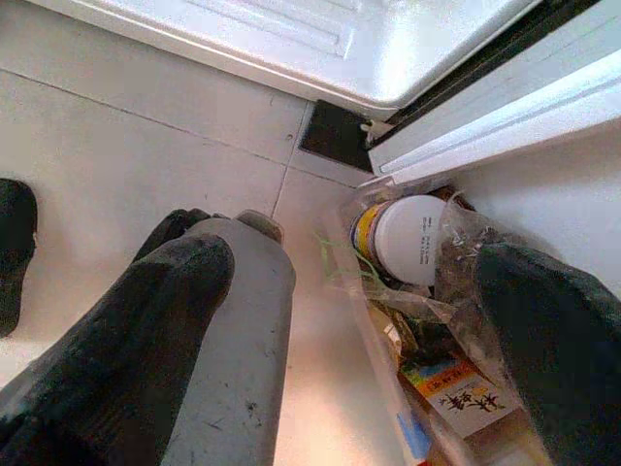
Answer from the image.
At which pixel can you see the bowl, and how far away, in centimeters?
Not in this picture.
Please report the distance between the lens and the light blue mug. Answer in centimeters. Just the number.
Not in view.
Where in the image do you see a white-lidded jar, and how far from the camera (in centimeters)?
(412, 239), 26.6 cm
